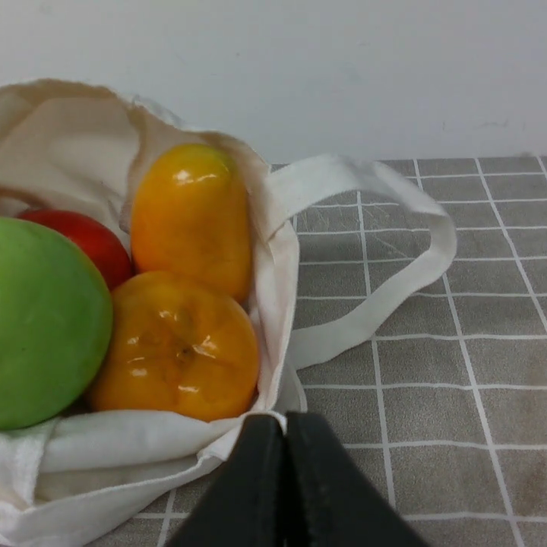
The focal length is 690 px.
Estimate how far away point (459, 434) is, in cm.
33.6
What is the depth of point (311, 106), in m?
0.579
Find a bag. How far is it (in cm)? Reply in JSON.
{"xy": [55, 143], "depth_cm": 35.1}
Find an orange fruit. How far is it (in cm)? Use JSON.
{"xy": [181, 367], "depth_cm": 29.0}
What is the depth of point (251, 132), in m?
0.597
